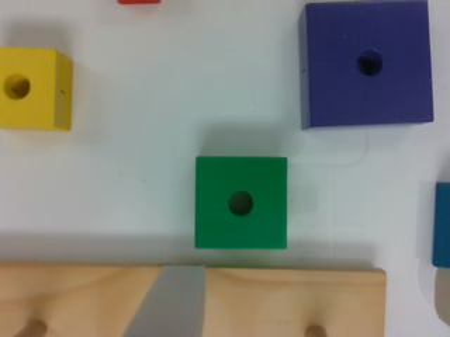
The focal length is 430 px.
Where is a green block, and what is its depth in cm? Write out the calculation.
Pixel: (241, 191)
Endpoints: (196, 202), (286, 202)
Apparent span = 286 - 196 = 90 px
Real span: about 5.6 cm
Distance = focal length * real span / apparent span = 430 * 5.6 / 90 = 26.8 cm
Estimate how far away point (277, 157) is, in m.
0.27
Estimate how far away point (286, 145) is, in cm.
29.8
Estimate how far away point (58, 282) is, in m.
0.28
